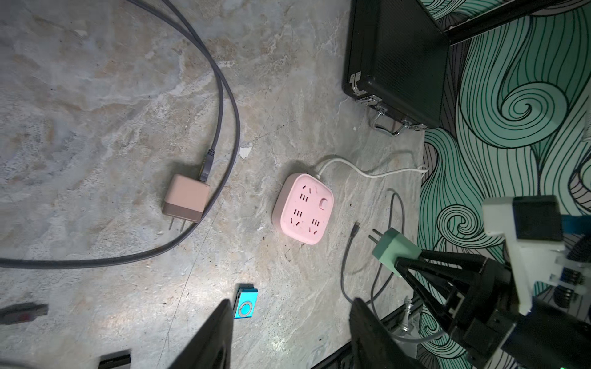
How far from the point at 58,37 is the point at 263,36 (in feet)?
0.724

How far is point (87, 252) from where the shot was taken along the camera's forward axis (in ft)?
0.701

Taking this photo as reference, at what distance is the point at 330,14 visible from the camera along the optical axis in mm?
368

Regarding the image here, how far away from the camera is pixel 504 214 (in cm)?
18.2

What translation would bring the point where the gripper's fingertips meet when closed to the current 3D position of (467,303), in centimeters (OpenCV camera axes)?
(17.3, 5.5, 10.7)

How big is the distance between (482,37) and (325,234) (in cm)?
64.4

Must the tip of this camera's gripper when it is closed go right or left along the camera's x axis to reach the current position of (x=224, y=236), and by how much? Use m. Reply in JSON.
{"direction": "left", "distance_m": 0.094}

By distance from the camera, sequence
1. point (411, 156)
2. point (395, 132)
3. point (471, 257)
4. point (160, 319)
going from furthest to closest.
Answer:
1. point (411, 156)
2. point (395, 132)
3. point (160, 319)
4. point (471, 257)

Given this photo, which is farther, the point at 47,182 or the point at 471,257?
the point at 471,257

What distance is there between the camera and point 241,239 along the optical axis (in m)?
0.308

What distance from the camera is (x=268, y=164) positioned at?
324mm

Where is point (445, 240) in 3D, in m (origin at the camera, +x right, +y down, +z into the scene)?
(0.469, 0.147, 0.631)

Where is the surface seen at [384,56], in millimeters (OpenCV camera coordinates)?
(164, -217, 364)

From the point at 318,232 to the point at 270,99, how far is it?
21.5 cm

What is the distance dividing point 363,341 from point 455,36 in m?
0.792

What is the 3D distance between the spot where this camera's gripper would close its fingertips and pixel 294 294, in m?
0.306

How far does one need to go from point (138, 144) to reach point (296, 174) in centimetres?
20.5

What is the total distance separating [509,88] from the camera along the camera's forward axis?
50.8cm

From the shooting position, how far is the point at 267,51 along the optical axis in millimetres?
307

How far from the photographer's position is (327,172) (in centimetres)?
39.5

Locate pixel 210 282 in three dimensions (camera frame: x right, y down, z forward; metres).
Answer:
(-0.112, 0.122, 0.287)

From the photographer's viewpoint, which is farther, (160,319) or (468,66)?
(468,66)

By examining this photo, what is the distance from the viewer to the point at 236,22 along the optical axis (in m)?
0.280

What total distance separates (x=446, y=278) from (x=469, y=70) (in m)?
0.610

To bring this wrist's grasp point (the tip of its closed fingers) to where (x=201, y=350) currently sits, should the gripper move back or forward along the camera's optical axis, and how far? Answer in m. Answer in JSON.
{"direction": "back", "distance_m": 0.030}

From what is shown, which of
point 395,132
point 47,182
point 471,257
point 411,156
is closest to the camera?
point 47,182

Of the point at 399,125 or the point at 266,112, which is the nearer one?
the point at 266,112
